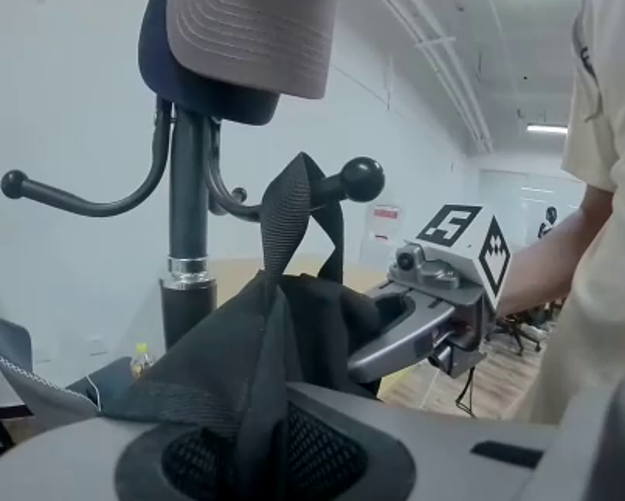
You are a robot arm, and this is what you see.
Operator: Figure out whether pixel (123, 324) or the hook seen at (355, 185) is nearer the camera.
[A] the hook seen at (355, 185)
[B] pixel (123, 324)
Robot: [A] the hook seen at (355, 185)
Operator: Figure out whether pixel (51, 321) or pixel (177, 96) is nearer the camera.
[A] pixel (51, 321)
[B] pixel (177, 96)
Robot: [B] pixel (177, 96)
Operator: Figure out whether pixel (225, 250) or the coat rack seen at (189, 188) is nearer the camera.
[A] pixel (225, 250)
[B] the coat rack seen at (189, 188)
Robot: [B] the coat rack seen at (189, 188)
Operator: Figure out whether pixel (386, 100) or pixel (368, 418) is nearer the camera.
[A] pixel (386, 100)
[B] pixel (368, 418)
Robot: [B] pixel (368, 418)
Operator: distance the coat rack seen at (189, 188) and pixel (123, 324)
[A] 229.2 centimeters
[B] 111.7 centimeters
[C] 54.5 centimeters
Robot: [B] 111.7 centimeters
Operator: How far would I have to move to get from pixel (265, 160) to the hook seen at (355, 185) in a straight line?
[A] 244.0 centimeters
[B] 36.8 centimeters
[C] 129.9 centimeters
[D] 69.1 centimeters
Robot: [C] 129.9 centimeters
